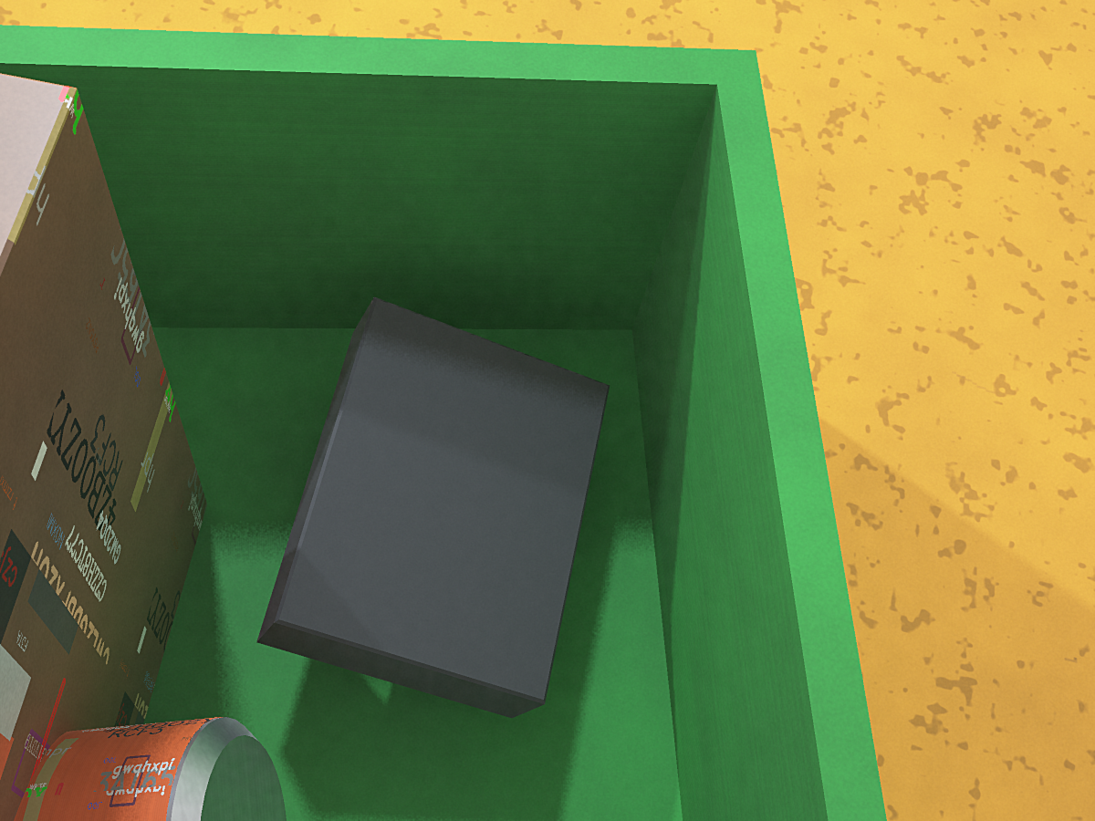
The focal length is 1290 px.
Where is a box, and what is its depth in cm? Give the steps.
Location: (440, 514)
Edges: (397, 684), (502, 345)
Apparent size = √((502 - 397)² + (684 - 345)²) = 355 px
Real size ≈ 9.3 cm
Depth = focal length × real size / apparent size = 1290 × 9.3 / 355 = 33.8 cm
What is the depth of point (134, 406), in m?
0.277
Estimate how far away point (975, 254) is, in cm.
44.5
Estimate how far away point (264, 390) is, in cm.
38.7
